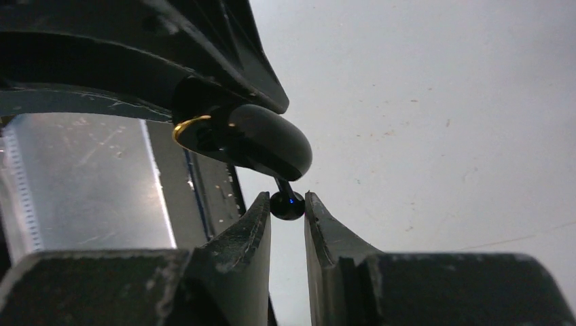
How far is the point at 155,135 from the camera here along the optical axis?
41.3cm

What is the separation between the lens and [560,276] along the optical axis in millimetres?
250

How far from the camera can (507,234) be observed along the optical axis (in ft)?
0.861

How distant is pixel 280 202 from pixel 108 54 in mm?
90

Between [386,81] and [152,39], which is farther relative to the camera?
[386,81]

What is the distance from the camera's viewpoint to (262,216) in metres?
0.106

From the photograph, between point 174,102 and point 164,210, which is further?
point 164,210

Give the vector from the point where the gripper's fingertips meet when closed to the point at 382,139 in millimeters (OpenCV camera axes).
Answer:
(95, -42, 148)

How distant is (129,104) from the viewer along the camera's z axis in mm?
109

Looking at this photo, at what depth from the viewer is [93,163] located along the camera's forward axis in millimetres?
475

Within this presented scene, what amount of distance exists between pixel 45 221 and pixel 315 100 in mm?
566

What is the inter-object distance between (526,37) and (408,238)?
0.676 ft

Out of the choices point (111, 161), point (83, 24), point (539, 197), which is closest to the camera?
point (83, 24)

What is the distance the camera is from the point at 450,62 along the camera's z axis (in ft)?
0.881

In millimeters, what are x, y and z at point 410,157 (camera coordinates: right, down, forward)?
(119, -6, 289)

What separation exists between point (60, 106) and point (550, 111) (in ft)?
1.085

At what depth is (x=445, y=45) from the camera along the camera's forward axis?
0.268 metres

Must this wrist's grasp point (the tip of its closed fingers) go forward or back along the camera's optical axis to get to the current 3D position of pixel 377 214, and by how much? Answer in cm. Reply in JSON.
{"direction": "forward", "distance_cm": 15.7}

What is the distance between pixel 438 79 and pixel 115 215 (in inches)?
19.24

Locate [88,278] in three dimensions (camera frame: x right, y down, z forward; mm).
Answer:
(-23, 13, 33)

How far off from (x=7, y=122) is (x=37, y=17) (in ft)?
2.318

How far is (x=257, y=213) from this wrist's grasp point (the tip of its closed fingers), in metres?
0.042

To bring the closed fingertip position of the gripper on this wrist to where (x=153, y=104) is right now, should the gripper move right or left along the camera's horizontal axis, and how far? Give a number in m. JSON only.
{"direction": "left", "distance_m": 0.053}

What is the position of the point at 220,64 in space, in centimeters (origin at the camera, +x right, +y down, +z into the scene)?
(-2.4, -3.4, 10.0)

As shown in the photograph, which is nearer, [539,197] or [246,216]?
[246,216]

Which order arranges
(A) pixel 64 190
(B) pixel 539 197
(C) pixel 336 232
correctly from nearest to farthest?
(C) pixel 336 232 < (B) pixel 539 197 < (A) pixel 64 190

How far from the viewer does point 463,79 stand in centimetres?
26.5
